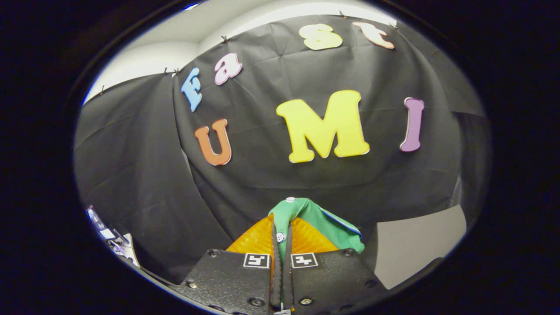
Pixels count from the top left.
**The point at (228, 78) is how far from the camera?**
58.9 cm

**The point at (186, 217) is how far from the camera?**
76.7 cm

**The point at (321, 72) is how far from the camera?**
46.9 cm

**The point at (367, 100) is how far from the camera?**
46.1 cm

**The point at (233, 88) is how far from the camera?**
61.1 cm

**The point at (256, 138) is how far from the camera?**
68.4 cm

